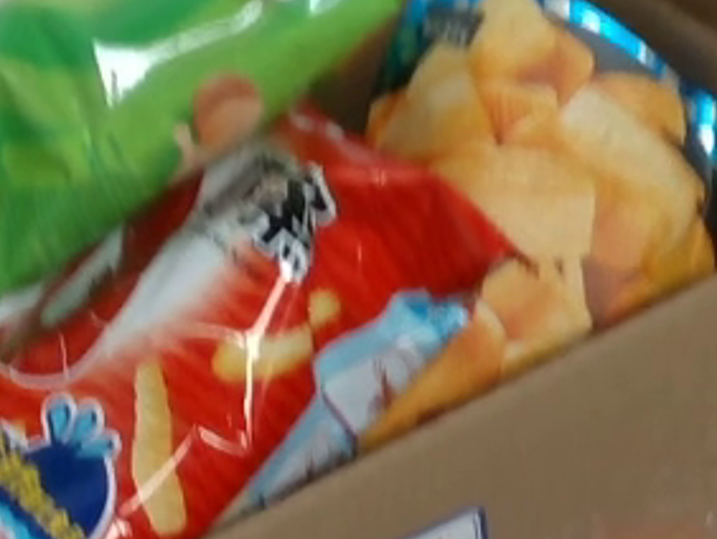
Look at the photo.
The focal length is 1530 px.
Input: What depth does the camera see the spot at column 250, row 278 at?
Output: 410 mm.
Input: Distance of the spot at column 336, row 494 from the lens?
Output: 367 mm.
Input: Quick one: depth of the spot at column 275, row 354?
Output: 409 mm.
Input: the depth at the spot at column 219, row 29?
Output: 432 mm.
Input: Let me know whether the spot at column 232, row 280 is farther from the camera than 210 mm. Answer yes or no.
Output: Yes.
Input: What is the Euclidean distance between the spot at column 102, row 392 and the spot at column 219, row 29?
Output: 108 mm.
